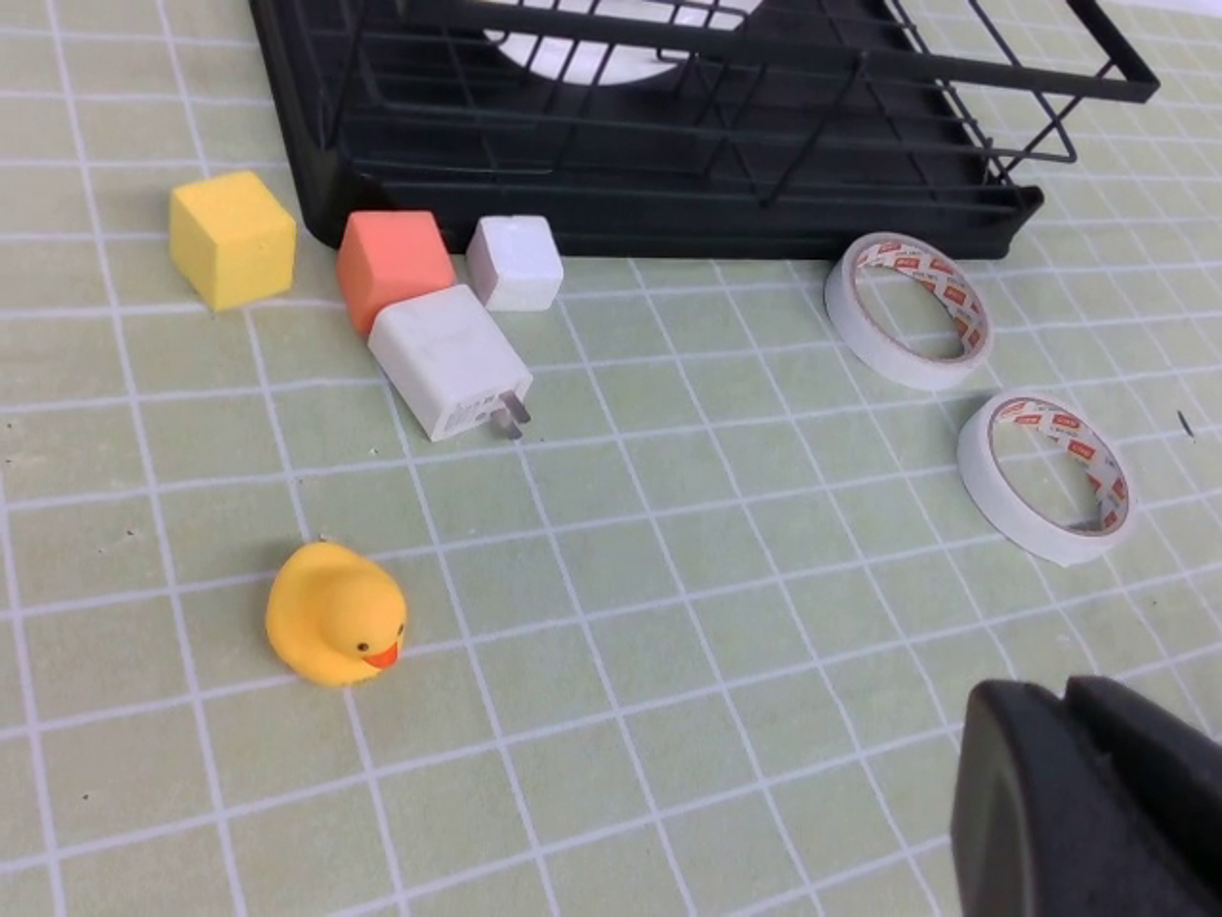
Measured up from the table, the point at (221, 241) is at 0.036 m.
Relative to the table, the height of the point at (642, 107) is 0.015 m.
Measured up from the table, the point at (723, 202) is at 0.030 m.
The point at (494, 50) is 0.020 m above the table.
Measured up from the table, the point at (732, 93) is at 0.016 m.
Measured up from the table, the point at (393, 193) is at 0.032 m.
